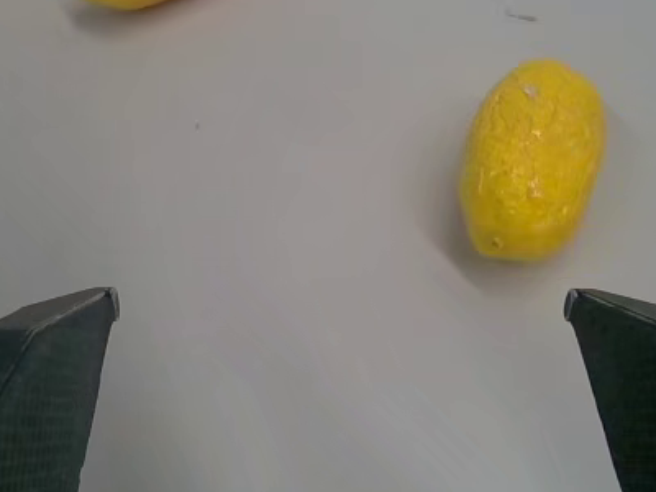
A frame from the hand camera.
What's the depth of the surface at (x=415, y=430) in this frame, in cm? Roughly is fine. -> Approximately 21 centimeters.
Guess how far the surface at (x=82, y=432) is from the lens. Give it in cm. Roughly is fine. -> Approximately 9 centimeters.
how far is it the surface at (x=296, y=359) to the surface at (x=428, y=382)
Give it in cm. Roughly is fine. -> Approximately 5 centimeters.
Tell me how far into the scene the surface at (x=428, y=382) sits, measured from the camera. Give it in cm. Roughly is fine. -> Approximately 22 centimeters.
